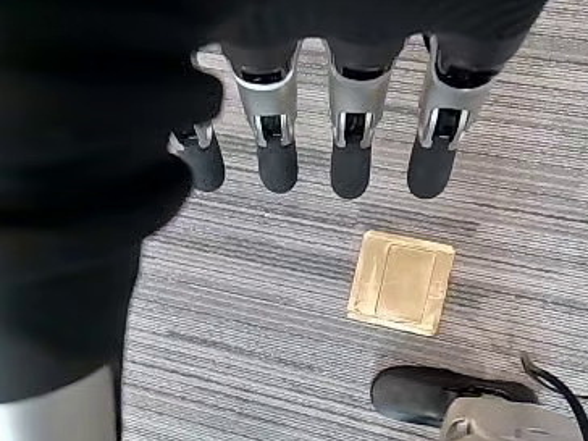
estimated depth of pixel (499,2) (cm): 9
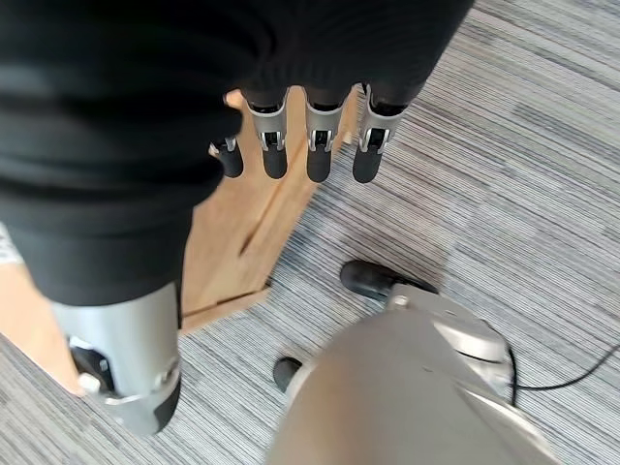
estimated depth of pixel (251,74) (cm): 7
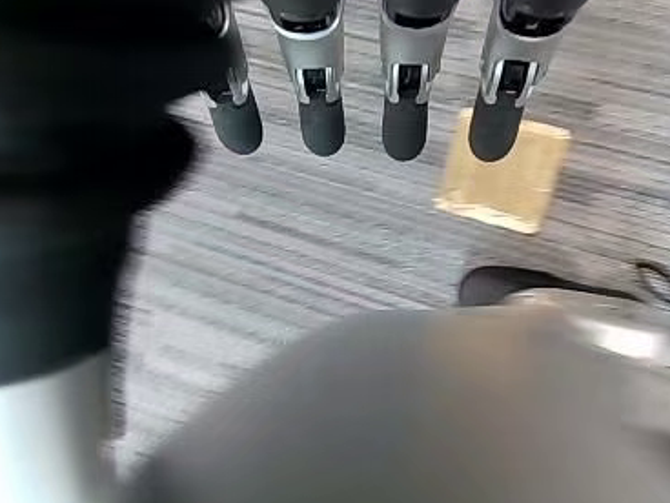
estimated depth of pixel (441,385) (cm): 12
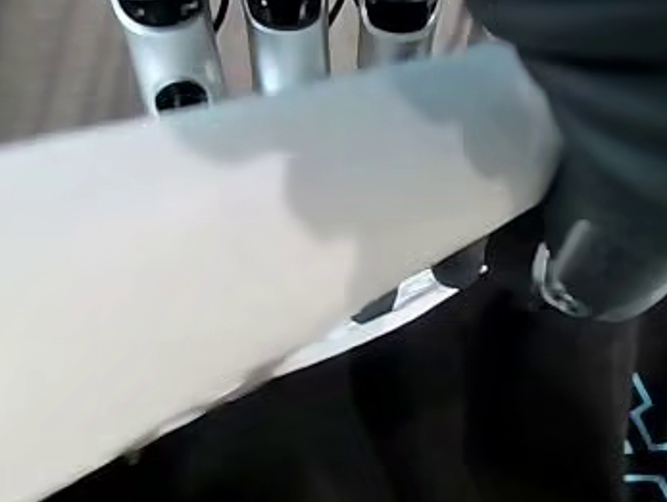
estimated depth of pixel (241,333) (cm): 7
